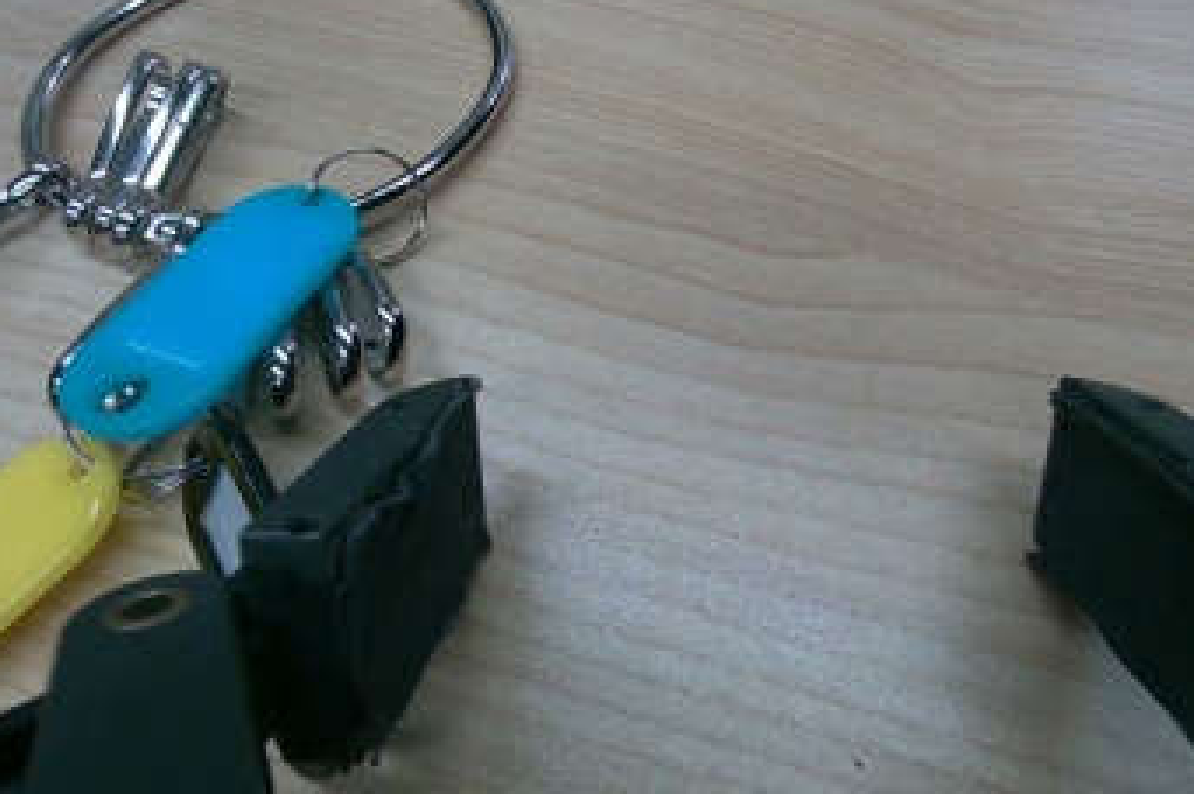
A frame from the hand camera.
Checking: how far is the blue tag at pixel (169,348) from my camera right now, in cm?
About 9 cm.
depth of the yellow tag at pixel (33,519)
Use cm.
About 10 cm.
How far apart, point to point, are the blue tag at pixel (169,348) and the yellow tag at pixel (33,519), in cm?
About 3 cm.
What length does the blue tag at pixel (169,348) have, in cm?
About 5 cm.
